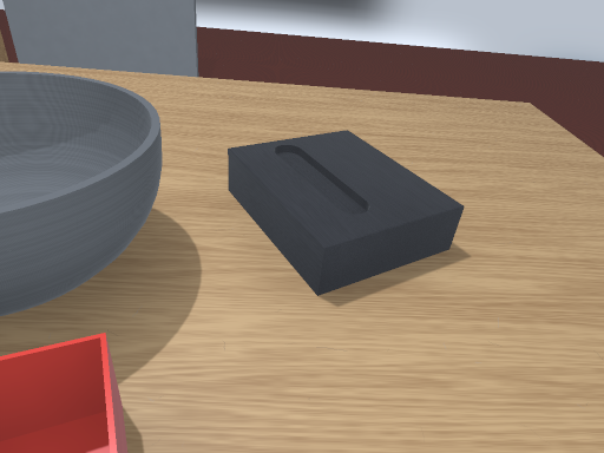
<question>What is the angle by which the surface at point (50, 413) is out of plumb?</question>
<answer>0 degrees</answer>
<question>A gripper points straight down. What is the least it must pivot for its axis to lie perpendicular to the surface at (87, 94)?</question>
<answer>89 degrees</answer>
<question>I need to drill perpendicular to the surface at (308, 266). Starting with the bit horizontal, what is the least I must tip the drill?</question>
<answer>0 degrees</answer>
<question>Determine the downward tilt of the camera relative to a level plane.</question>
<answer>34 degrees</answer>
